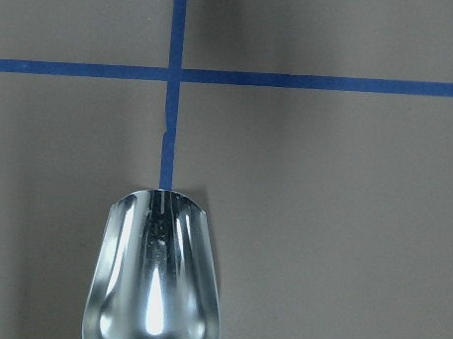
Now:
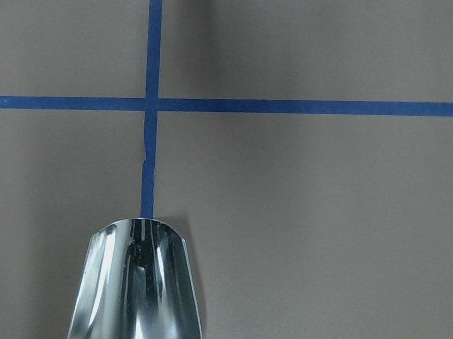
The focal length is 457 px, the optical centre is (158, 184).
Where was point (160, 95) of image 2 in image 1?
[183, 66]
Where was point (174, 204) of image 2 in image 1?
[193, 176]
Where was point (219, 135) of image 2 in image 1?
[240, 109]
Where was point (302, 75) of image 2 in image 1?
[326, 52]
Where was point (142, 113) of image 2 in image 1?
[164, 83]
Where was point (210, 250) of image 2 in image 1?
[227, 223]
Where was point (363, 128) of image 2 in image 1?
[384, 107]
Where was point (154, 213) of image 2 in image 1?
[173, 184]
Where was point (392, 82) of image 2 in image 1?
[414, 62]
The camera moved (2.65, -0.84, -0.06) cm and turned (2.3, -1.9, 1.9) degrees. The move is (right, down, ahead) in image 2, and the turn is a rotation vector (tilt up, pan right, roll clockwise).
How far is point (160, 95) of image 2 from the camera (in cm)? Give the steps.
Same point in image 1: (183, 66)
Lens distortion: small
Without the rotation = (183, 66) rotated by (-2.3, 1.9, -1.9) degrees = (194, 84)
Disparity in x = 194 − 160 = 34 px
Pixels from centre = 194 − 158 = 36 px
Depth = (focal length × move right − pixels from centre × move ahead) / disparity = (457 × 2.65 − 36 × (-0.06)) / 34 = (1211.05 − (-2.16)) / 34 = 1213.21 / 34 = 35.7 cm
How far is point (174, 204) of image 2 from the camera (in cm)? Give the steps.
Same point in image 1: (193, 176)
Lens distortion: small
Without the rotation = (193, 176) rotated by (-2.3, 1.9, -1.9) degrees = (208, 193)
Disparity in x = 208 − 174 = 34 px
Pixels from centre = 208 − 158 = 50 px
Depth = (focal length × move right − pixels from centre × move ahead) / disparity = (457 × 2.65 − 50 × (-0.06)) / 34 = (1211.05 − (-3)) / 34 = 1214.05 / 34 = 35.7 cm
